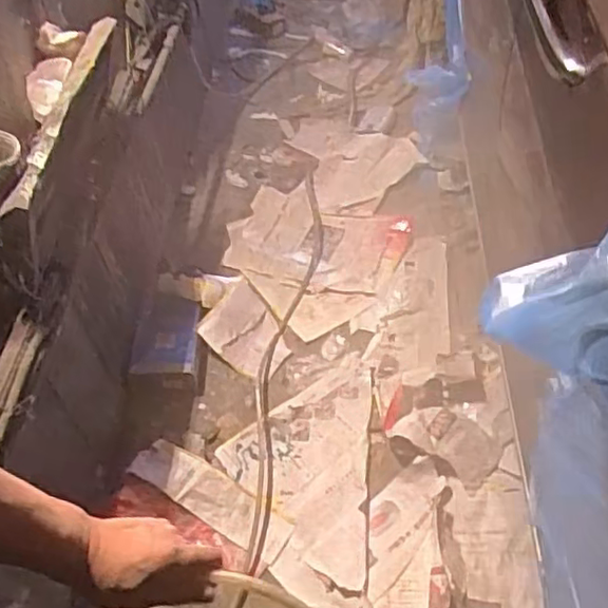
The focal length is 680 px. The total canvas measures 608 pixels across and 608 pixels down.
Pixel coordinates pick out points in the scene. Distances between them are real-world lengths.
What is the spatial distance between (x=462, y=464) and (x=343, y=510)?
300 millimetres

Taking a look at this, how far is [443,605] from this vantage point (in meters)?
1.40

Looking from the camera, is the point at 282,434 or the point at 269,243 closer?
the point at 282,434

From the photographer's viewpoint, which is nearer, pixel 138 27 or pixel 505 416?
pixel 505 416

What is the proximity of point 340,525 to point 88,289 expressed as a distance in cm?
84.3

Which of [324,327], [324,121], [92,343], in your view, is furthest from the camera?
[324,121]

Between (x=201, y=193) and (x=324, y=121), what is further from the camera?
(x=324, y=121)

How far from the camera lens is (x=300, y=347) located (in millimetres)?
1942

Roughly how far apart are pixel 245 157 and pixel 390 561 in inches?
65.59

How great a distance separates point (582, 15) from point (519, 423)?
0.91m

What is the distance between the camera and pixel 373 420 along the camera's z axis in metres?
1.71

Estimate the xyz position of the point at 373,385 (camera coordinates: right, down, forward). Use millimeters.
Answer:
(182, 216, 1778)

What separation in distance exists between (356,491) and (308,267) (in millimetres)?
812

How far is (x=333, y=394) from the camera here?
178.7 cm

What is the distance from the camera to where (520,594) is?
4.579ft

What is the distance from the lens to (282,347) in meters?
1.95

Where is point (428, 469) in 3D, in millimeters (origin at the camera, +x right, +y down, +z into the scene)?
(293, 390, 1586)

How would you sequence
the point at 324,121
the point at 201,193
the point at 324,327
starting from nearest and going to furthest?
the point at 324,327, the point at 201,193, the point at 324,121

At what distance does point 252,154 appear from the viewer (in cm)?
265.9

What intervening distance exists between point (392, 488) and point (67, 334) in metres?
0.88

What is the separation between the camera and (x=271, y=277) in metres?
2.16

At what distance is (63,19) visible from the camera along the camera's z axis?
1.58 metres

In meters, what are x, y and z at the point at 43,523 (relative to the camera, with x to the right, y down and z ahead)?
(-0.218, 0.184, 0.581)
